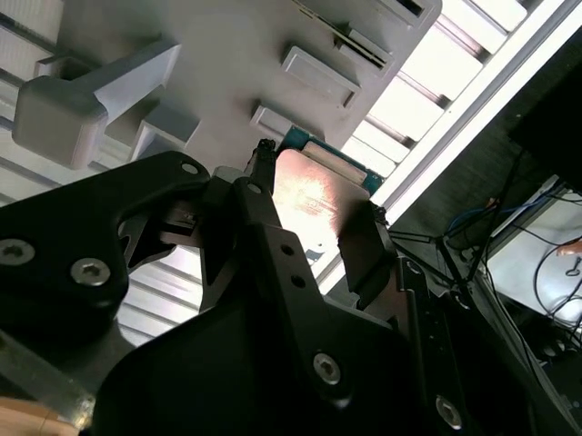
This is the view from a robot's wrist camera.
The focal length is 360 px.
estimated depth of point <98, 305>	60 millimetres.
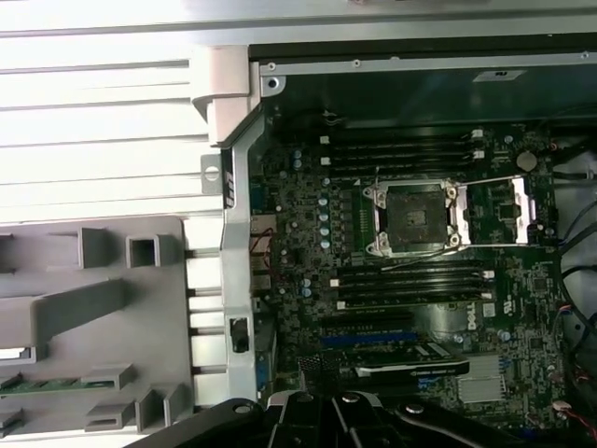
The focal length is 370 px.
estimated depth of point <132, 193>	380 millimetres.
